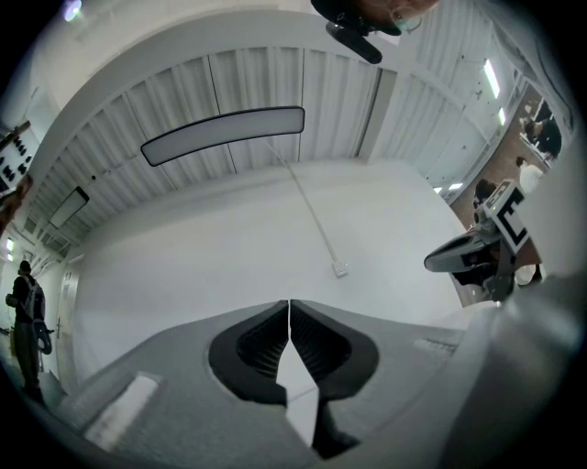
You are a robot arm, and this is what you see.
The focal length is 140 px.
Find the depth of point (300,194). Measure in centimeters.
Close to 122.1 cm.
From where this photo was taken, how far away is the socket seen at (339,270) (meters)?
The camera is 0.818 m from the socket seen at (339,270).
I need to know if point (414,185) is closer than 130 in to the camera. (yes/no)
Yes
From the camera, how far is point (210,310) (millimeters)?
Its depth is about 696 mm.
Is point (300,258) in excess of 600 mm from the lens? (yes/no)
Yes
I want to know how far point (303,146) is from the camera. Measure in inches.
I'd estimate 54.4 in.
